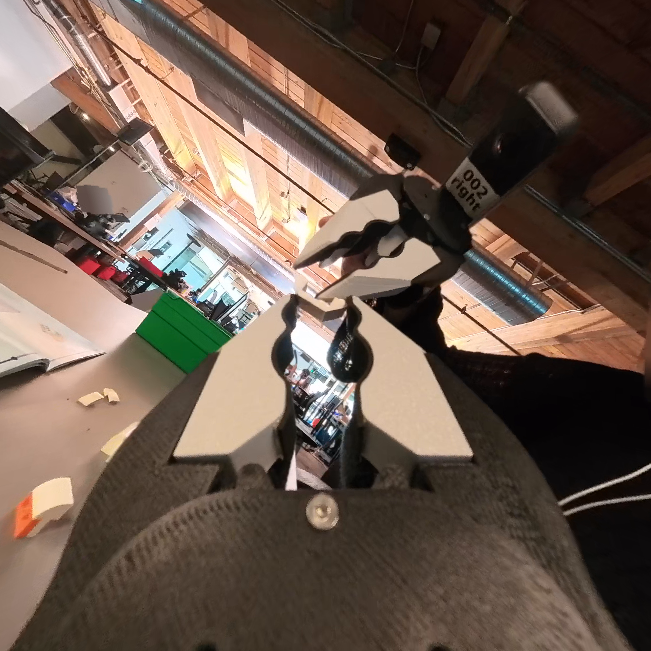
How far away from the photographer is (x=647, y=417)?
24.6 centimetres

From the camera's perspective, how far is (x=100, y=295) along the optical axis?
586mm

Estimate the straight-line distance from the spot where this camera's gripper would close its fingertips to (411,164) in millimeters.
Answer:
2522

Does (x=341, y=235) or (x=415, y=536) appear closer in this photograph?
(x=415, y=536)

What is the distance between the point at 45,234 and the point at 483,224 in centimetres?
618.6

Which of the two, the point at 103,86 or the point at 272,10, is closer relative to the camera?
the point at 272,10

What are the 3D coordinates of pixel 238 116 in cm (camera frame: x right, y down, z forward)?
(-91.1, -219.2, 286.0)

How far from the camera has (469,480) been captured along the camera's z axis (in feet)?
0.193

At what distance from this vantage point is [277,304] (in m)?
0.122

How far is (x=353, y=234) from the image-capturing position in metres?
0.171

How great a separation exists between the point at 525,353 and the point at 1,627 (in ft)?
16.877

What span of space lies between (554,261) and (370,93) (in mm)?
2029

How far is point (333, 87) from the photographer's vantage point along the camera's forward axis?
230.9 centimetres

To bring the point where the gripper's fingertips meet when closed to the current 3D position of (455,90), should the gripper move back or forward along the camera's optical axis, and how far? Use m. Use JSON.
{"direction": "forward", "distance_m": 1.829}

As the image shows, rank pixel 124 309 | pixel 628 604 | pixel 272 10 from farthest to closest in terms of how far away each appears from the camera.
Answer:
pixel 272 10 > pixel 124 309 > pixel 628 604

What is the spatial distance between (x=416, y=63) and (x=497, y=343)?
3586 millimetres

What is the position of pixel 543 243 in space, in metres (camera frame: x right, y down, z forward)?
(1.763, -0.660, 2.211)

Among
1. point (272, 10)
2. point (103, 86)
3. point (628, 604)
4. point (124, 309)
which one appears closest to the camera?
point (628, 604)

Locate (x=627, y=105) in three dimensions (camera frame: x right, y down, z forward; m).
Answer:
(1.793, -1.304, 1.622)

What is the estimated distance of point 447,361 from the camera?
41.0 centimetres

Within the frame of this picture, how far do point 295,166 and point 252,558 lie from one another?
496.1cm

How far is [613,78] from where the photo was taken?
1.683 metres

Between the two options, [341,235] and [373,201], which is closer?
[341,235]

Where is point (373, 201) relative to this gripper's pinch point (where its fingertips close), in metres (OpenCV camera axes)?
(0.033, -0.070, 0.037)

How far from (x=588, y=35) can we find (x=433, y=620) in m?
2.828

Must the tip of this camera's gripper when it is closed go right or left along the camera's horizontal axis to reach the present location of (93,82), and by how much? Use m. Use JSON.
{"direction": "left", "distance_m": 4.040}

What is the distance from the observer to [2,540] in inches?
4.22
